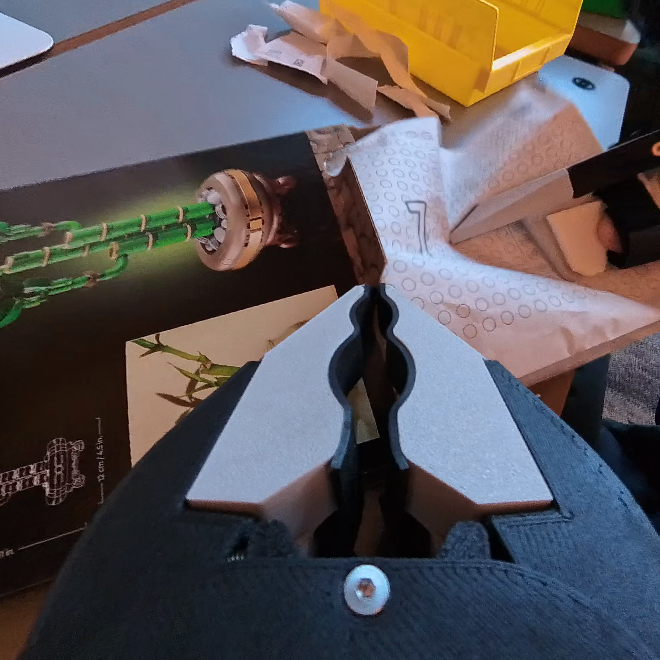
Operator: Which is farther out, the point at (x=199, y=482) or the point at (x=315, y=37)?
Robot: The point at (x=315, y=37) sits farther back.
Operator: What's the distance to the point at (x=79, y=72) from the camera position?
Robot: Roughly 425 millimeters.
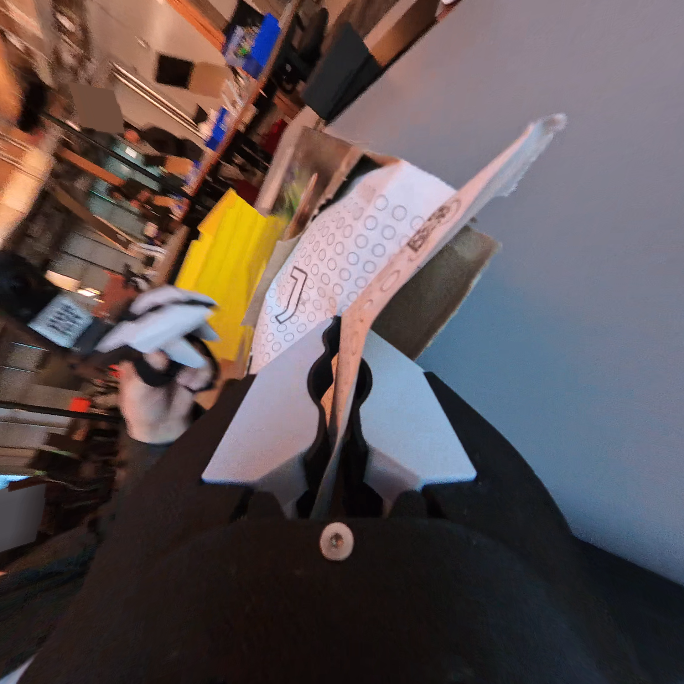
Operator: Which is farther out, the point at (x=254, y=267) or the point at (x=478, y=476)?
Robot: The point at (x=254, y=267) sits farther back.
Operator: What's the distance to the point at (x=393, y=270) from the camera position?
Robot: Roughly 99 millimeters.
